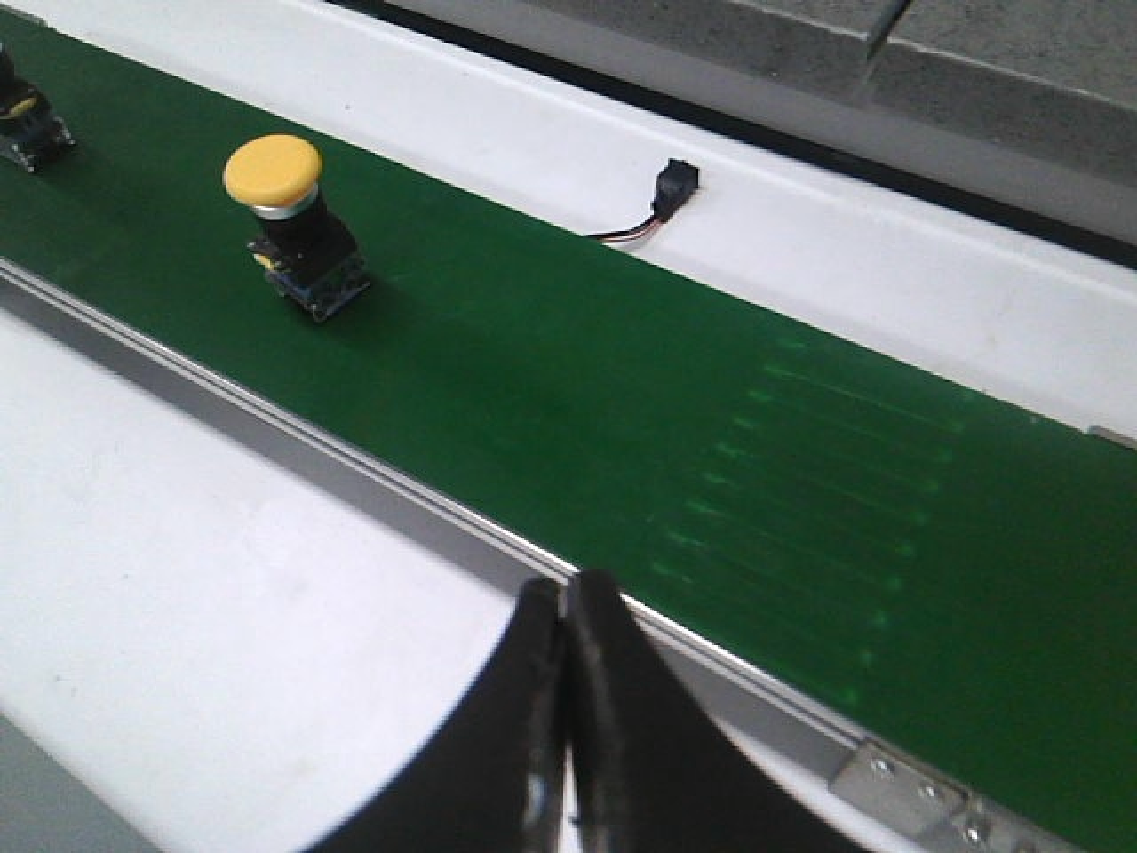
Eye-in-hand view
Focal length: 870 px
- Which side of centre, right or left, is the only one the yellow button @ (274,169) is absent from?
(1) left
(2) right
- (2) right
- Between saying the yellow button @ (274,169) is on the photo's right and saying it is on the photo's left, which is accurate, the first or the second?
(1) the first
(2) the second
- (2) the second
